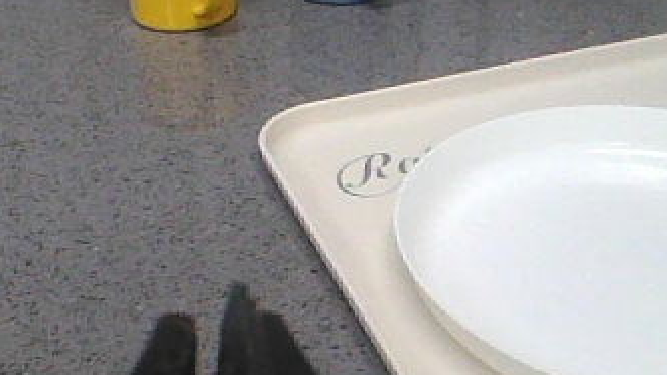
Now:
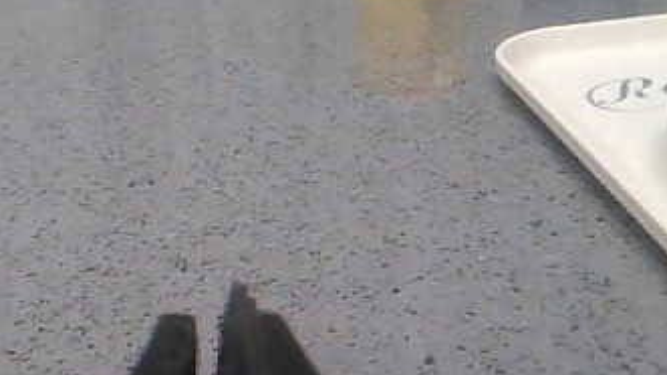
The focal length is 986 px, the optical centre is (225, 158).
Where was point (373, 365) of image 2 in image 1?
out of view
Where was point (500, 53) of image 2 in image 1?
[263, 137]
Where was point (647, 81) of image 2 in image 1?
[387, 158]
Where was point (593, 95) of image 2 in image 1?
[342, 177]
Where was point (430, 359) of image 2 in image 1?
out of view
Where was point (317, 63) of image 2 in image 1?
[101, 140]
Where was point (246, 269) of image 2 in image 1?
out of view
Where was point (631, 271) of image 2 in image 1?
out of view
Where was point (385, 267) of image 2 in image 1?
out of view
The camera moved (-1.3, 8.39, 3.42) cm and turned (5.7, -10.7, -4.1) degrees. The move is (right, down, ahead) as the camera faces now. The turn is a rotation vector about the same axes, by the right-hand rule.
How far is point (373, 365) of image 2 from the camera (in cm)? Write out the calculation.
Same point in image 1: out of view, so can't triangulate
Depth ~ 24.8 cm
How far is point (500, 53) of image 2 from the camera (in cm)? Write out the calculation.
Same point in image 1: (263, 137)
Lens distortion: small
Corrected for the turn = (263, 137) rotated by (-5.7, 10.7, 4.1) degrees = (449, 246)
Shift in y = 246 - 53 = 193 px
Pixels from centre = 246 - 158 = 88 px
Depth = (focal length * move down - pixels from centre * move ahead) / shift = (986 * 8.39 - 88 * 3.42) / 193 = (8272.54 - 300.96) / 193 = 7971.58 / 193 = 41.3 cm
